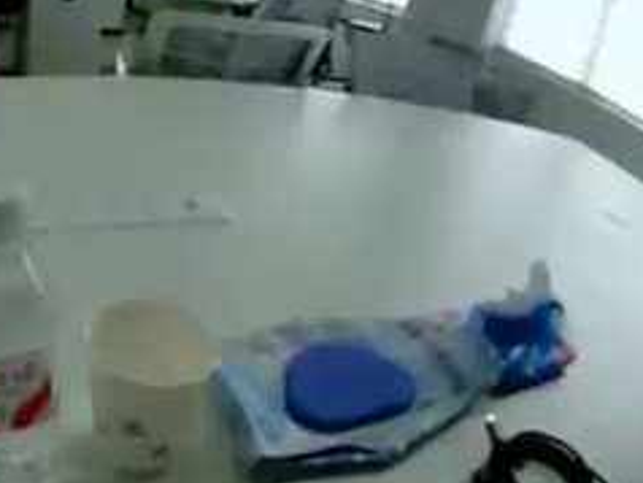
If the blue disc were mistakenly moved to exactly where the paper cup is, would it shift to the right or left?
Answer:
left
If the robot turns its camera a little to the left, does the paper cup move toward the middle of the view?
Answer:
yes
